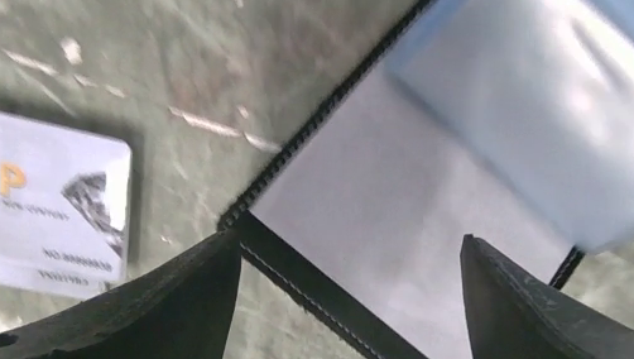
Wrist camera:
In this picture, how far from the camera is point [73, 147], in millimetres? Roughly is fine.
roughly 194 millimeters
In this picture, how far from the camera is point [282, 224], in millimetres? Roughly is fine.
roughly 181 millimeters
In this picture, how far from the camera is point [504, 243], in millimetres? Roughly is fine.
roughly 186 millimeters
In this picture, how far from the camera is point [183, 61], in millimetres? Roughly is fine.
roughly 189 millimeters
